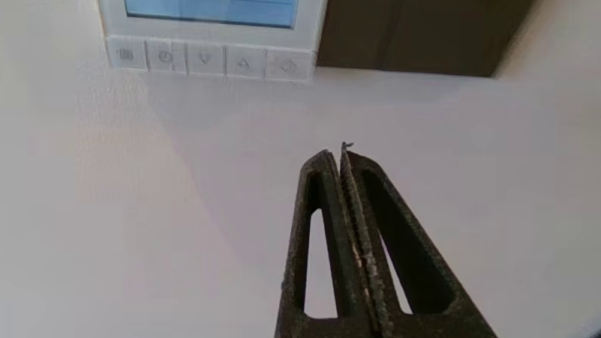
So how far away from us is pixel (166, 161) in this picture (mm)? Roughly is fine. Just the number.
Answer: 267
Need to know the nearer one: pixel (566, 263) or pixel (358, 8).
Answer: pixel (358, 8)
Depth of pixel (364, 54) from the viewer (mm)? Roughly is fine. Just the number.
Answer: 208
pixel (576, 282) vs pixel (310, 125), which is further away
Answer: pixel (576, 282)
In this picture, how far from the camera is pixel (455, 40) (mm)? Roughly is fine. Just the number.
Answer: 206
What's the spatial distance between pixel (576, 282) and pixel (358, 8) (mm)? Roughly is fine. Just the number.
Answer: 312
